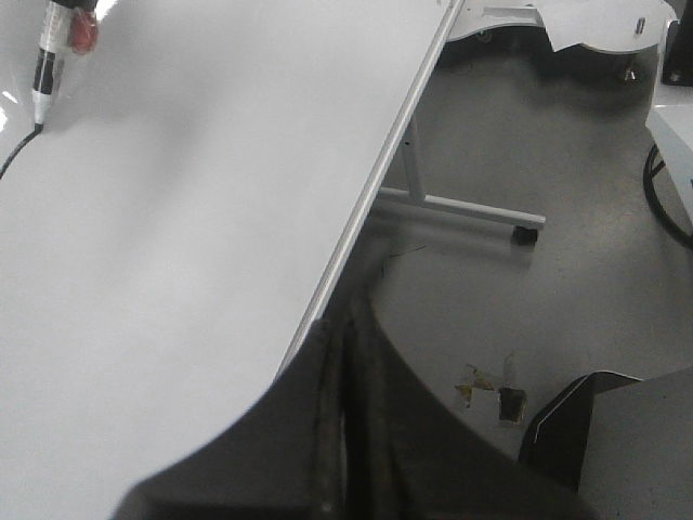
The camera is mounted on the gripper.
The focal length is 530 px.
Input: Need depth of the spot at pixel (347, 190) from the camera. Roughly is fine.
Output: 49 centimetres
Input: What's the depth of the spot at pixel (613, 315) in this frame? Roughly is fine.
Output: 116 centimetres
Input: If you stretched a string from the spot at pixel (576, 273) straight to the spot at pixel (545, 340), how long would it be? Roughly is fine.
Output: 19 centimetres
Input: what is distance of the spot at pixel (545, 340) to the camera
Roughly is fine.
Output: 115 centimetres
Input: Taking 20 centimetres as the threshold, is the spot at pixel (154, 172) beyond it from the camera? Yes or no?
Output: Yes
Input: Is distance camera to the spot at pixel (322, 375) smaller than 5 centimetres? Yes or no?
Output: No
